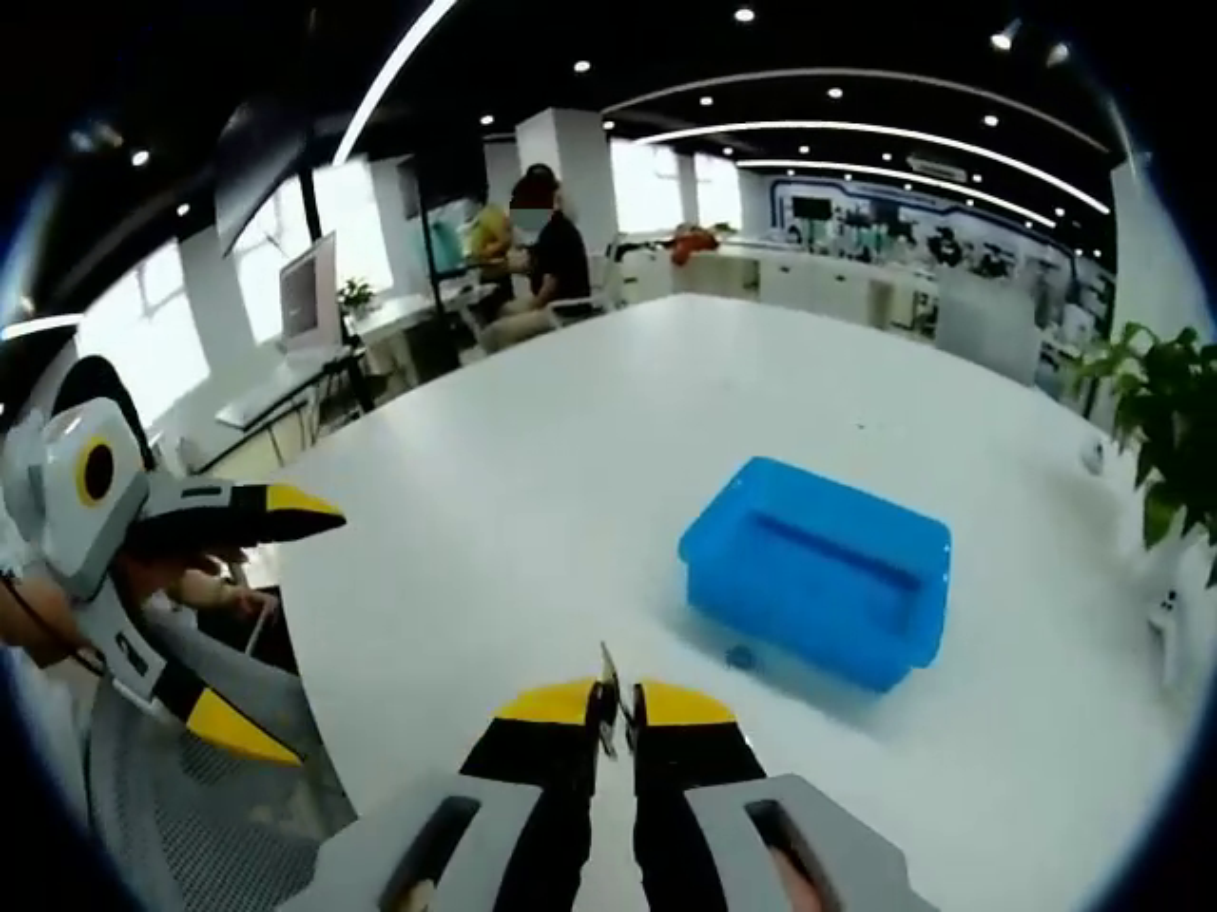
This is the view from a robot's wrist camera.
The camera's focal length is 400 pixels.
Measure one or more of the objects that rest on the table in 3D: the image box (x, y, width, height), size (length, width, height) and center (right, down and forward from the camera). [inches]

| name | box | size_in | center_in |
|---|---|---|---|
| blue plastic bin | [679, 458, 272, 234] | [7.0, 4.9, 2.0] | [5.7, 2.9, 9.1] |

